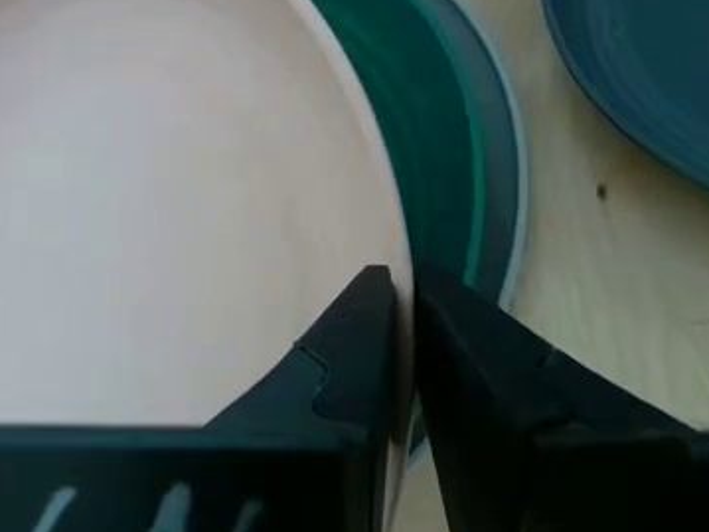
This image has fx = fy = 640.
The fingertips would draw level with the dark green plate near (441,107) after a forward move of 10 centimeters.
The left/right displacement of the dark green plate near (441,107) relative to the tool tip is 2 centimeters to the right.
